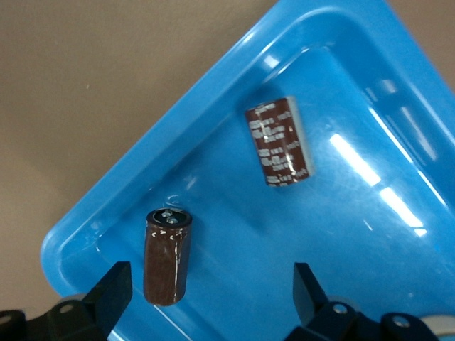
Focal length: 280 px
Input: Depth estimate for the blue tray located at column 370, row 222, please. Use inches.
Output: Somewhere near 7 inches.
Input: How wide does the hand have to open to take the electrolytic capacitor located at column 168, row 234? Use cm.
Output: I'd say 3 centimetres.
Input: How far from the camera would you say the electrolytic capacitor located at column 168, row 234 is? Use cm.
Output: About 17 centimetres from the camera.
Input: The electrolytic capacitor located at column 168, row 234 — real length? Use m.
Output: I'd guess 0.07 metres.
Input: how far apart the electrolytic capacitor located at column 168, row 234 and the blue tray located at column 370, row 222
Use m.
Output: Somewhere around 0.13 metres.
